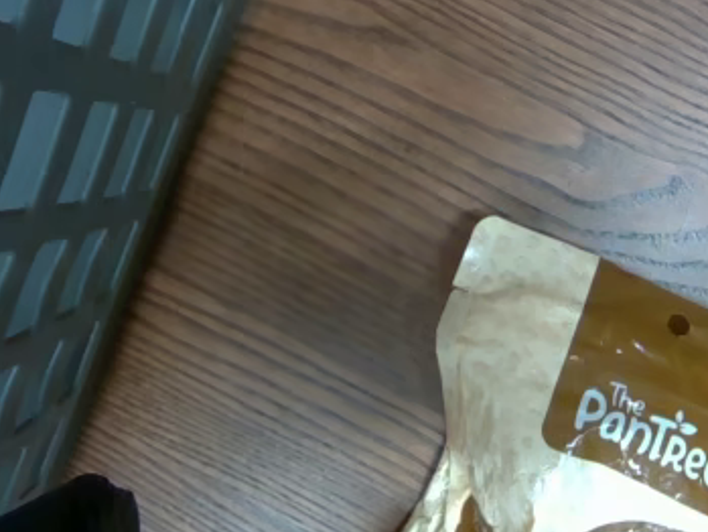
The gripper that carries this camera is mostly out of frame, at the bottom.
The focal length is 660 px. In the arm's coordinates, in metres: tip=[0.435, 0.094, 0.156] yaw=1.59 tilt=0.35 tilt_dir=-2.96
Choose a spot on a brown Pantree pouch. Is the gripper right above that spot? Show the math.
Brown Pantree pouch: pixel (638, 413)
Spot straight below the gripper: (458, 340)
Gap right in the image ≈ 0.059 m
Gap up in the image ≈ -0.020 m
Image right, in the arm's axes = (cos(yaw), sin(yaw)) = (cos(1.59), sin(1.59)) = (-0.019, 1.000)
Image up, in the arm's axes = (-sin(yaw), cos(yaw)) = (-1.000, -0.019)
Move = gap right · image right + gap up · image up = 0.059 · (-0.019, 1.000) + (-0.020) · (-1.000, -0.019) = (0.019, 0.059) m
Goal = tip + move = (0.435, 0.094) + (0.019, 0.059) = (0.454, 0.153) m
Length of the move = √(0.019² + 0.059²) = 0.062 m
Lined up (within 0.02 m)? 0.062 ≥ 0.02, so no
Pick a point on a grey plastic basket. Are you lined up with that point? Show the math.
Grey plastic basket: pixel (13, 37)
Spot straight below the gripper: (458, 340)
Gap right in the image ≈ -0.075 m
Gap up in the image ≈ 0.071 m
Image right, in the arm's axes = (cos(yaw), sin(yaw)) = (cos(1.59), sin(1.59)) = (-0.019, 1.000)
Image up, in the arm's axes = (-sin(yaw), cos(yaw)) = (-1.000, -0.019)
Move = gap right · image right + gap up · image up = -0.075 · (-0.019, 1.000) + 0.071 · (-1.000, -0.019) = (-0.070, -0.076) m
Goal = tip + move = (0.435, 0.094) + (-0.070, -0.076) = (0.365, 0.018) m
Length of the move = √((-0.070)² + (-0.076)²) = 0.103 m
Lined up (within 0.02 m)? 0.103 ≥ 0.02, so no
